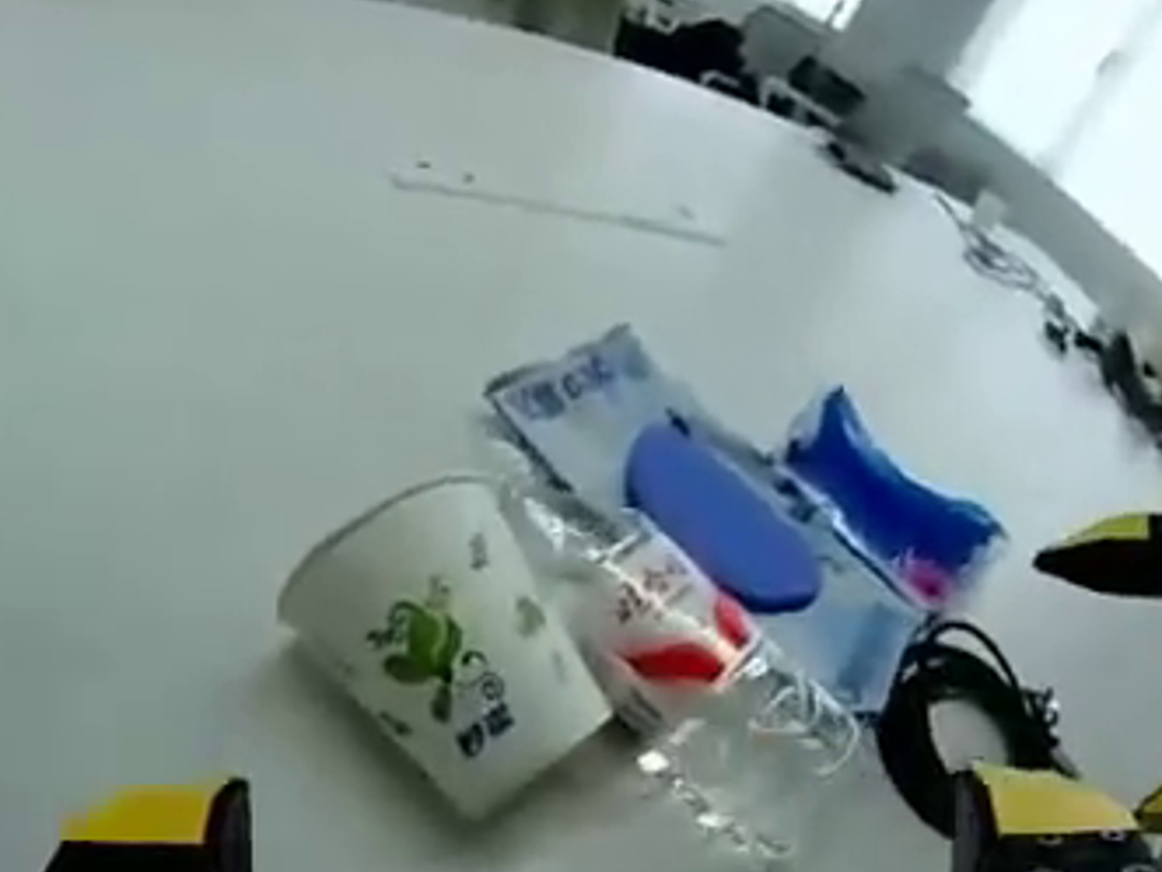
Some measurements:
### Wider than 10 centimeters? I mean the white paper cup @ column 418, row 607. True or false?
false

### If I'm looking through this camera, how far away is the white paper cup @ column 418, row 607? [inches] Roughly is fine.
about 7 inches

